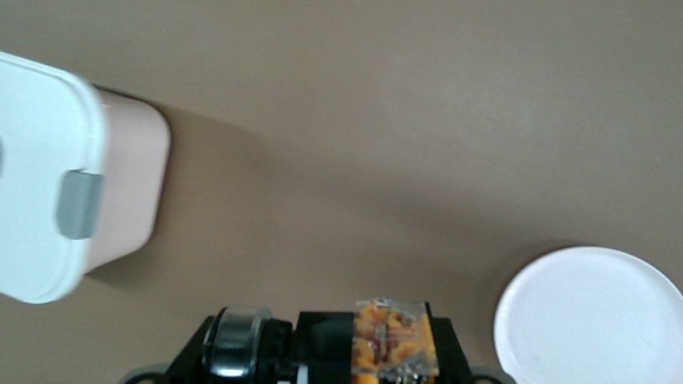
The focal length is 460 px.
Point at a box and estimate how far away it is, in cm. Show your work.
Pixel: (34, 199)
Opposite edges: (75, 76), (75, 286)
Span in pixels = 286 − 76 = 210 px
Physical span ≈ 20.8 cm
Distance from the camera = focal length × physical span ÷ span in pixels = 460 × 20.8 ÷ 210 = 45.6 cm
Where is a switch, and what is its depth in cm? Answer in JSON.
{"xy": [388, 360], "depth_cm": 12.2}
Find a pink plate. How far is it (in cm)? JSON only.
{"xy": [597, 333], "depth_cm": 46.2}
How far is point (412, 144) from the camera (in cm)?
50.5
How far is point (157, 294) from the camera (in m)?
0.596
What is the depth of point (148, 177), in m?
0.540
